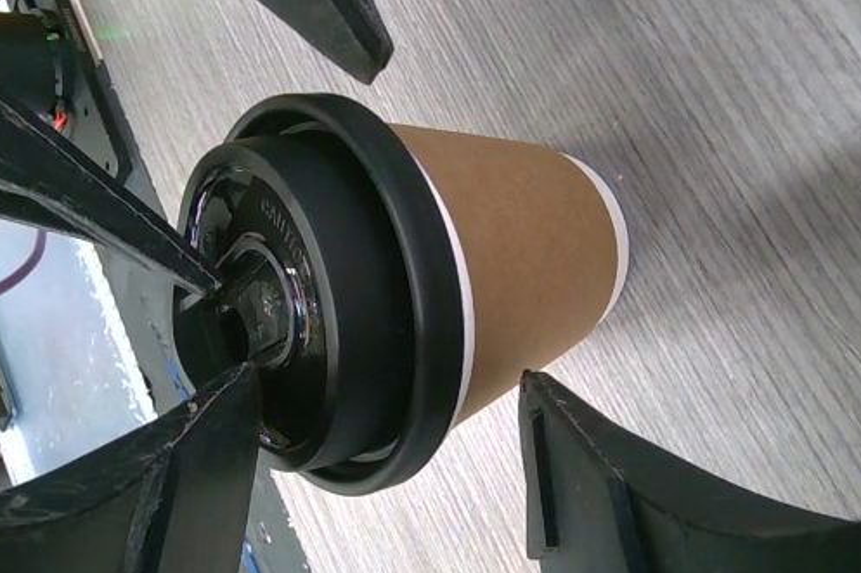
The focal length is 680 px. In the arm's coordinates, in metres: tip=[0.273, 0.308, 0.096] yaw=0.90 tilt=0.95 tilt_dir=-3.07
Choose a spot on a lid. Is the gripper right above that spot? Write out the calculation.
Lid: pixel (350, 303)
Spot straight below the gripper: (391, 384)
Gap right in the image ≈ 0.013 m (measured parallel to the ground, though from here the point appears left of the landing spot)
Gap up in the image ≈ 0.024 m
Image right, in the arm's axes = (cos(yaw), sin(yaw)) = (cos(0.90), sin(0.90)) = (0.622, 0.783)
Image up, in the arm's axes = (-sin(yaw), cos(yaw)) = (-0.783, 0.622)
Move = gap right · image right + gap up · image up = 0.013 · (0.622, 0.783) + 0.024 · (-0.783, 0.622) = (-0.011, 0.025) m
New position = tip + move = (0.273, 0.308) + (-0.011, 0.025) = (0.262, 0.333) m
Distance to move = √((-0.011)² + 0.025²) = 0.027 m
Lined up (within 0.02 m)? 0.027 ≥ 0.02, so no
